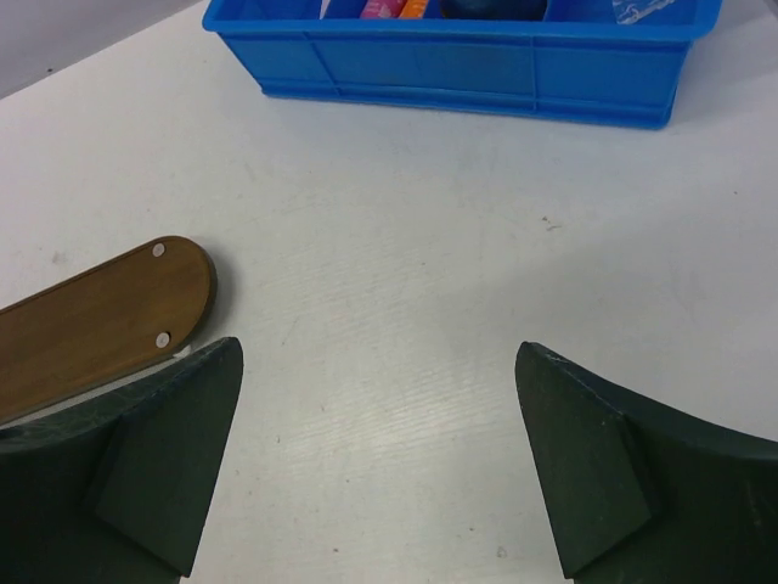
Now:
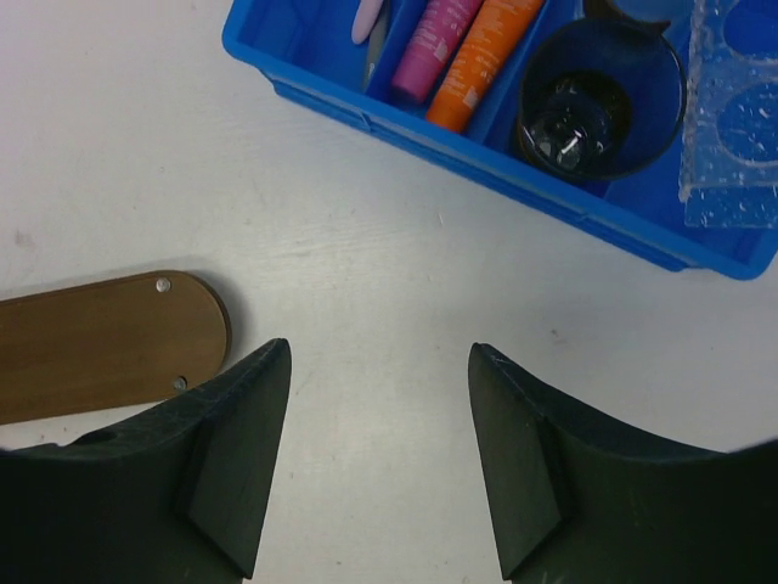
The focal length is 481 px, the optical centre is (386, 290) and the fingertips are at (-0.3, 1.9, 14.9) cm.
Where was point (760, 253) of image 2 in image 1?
[702, 7]
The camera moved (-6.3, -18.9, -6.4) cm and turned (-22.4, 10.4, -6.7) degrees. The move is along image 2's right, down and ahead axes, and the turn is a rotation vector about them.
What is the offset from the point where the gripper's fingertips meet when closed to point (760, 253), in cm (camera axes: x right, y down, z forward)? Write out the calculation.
Match in image 1: (702, 7)
Lens distortion: small
Without the rotation = (702, 7) rotated by (22.4, -10.4, 6.7) degrees = (723, -223)
Disparity in y = -223 - 253 = -476 px
Pixels from centre = -223 - 290 = -513 px
Depth = (focal length * move down - pixels from centre * move ahead) / disparity = (481 * (-18.9) - (-513) * (-6.4)) / (-476) = (-9090.9 - 3283.2) / (-476) = -12374.1 / (-476) = 26.0 cm
Right of the camera: about 20.5 cm
Down from the camera: about -2.0 cm
Offset = (right, down, depth) - fingertips = (20.5, -2.0, 26.0) - (-0.3, 1.9, 14.9) = (20.8, -3.9, 11.1) cm
Between the fingers? no
